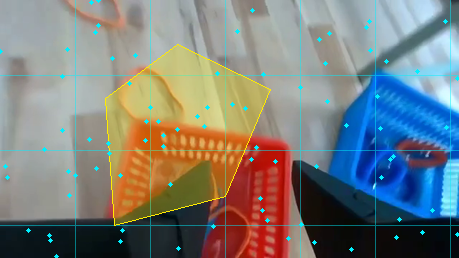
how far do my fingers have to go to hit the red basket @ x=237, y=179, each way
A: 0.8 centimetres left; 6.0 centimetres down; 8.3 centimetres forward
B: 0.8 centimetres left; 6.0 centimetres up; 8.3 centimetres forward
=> A
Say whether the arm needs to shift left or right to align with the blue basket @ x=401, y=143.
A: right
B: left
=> A
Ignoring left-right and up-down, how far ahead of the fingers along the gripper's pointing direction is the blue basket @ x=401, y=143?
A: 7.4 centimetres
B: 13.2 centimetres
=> B
